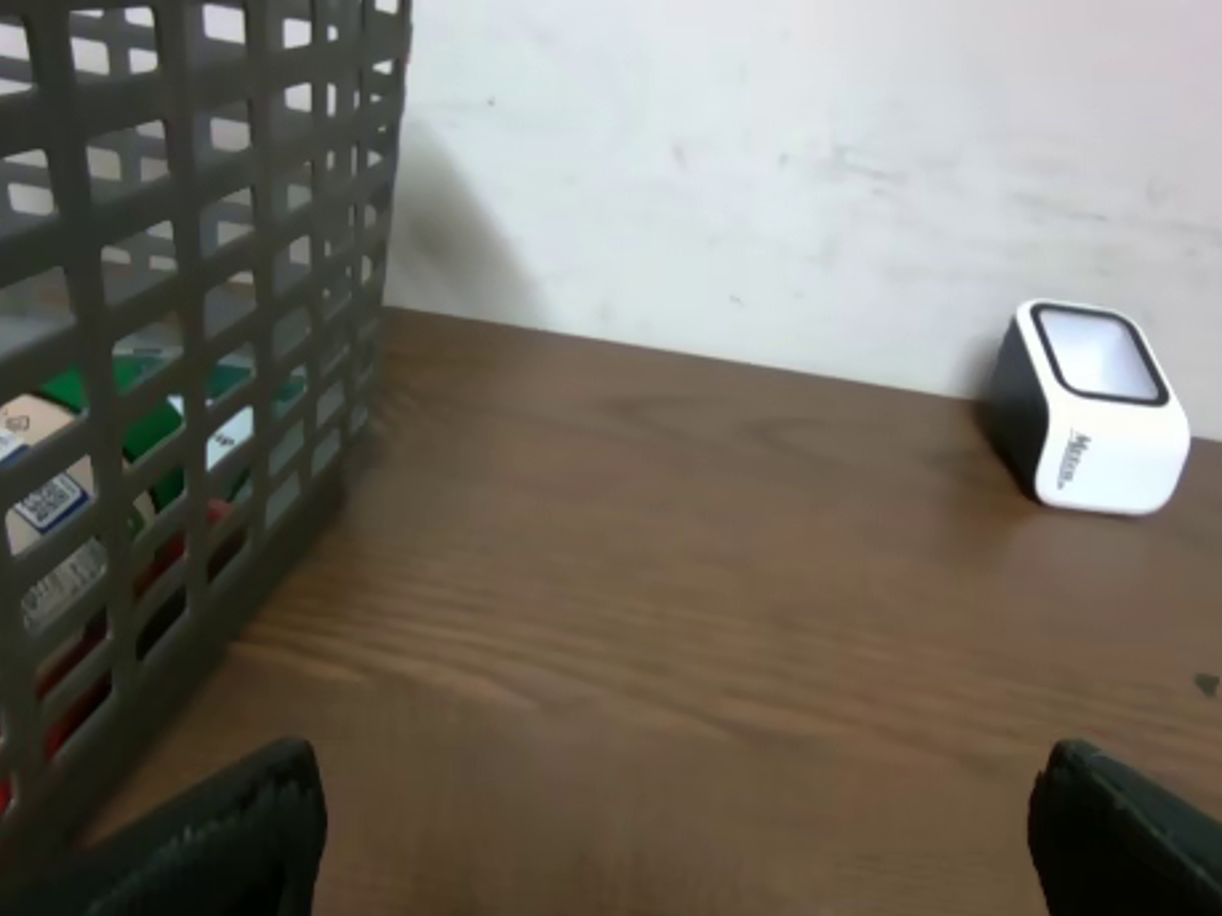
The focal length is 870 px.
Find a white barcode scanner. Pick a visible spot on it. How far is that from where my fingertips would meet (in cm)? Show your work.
Where the fingertips would meet: pixel (663, 786), depth ≈ 9.5 cm
White barcode scanner: pixel (1095, 406), depth ≈ 48.1 cm
Forward = object depth - fingertip depth = 48.1 - 9.5 = 38.6 cm
Right of the fingertips ≈ 23.7 cm
Down from the fingertips ≈ -7.5 cm
Straight-line distance = √(forward² + right² + down²) = √(38.6² + 23.7² + (-7.5)²) = 45.9 cm
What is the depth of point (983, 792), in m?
0.315
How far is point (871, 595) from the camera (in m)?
0.404
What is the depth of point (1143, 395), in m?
0.496
